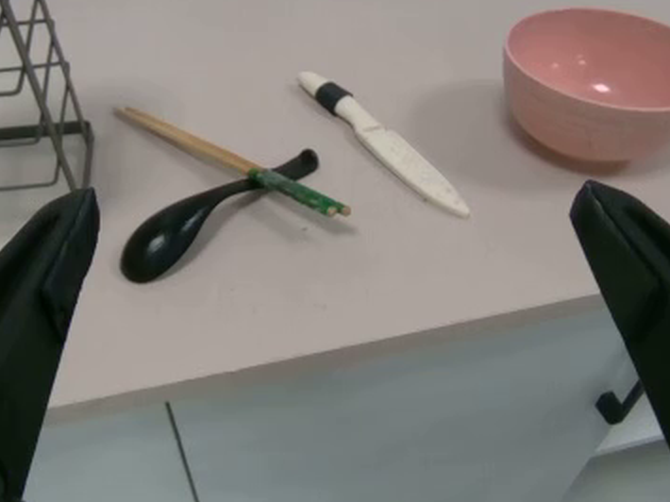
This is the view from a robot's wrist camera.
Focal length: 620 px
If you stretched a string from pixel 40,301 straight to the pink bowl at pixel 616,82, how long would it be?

About 512 millimetres

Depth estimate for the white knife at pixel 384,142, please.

About 466 millimetres

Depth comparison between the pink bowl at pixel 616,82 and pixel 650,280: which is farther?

The pink bowl at pixel 616,82

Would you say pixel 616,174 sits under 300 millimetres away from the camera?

No

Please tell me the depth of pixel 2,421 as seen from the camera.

About 80 millimetres

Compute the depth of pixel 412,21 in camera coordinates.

About 635 millimetres

